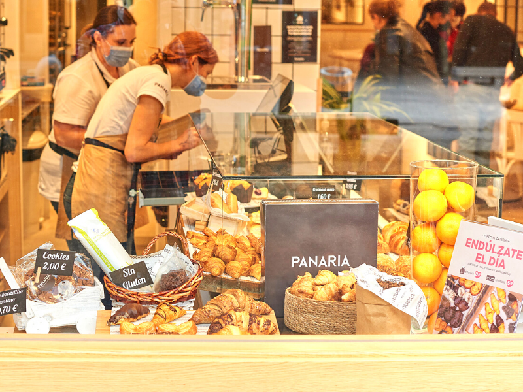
Input: Please identify which of the point at (x=419, y=101) and the glass display case at (x=312, y=170) is nearest the camera.
Output: The glass display case at (x=312, y=170).
Input: hey which is further back, the wicker basket at (x=162, y=295) or the woman wearing face mask at (x=84, y=103)
Output: The woman wearing face mask.
Input: How far is the glass vase of oranges at (x=437, y=221) from me, looking through this camera, in m?
Output: 2.1 metres.
Input: the depth at the point at (x=165, y=78), in m?
Output: 3.5 metres.
Input: Is the point at (x=102, y=181) in excess of 6 metres from the lens? Reply YES or NO.
Output: NO.
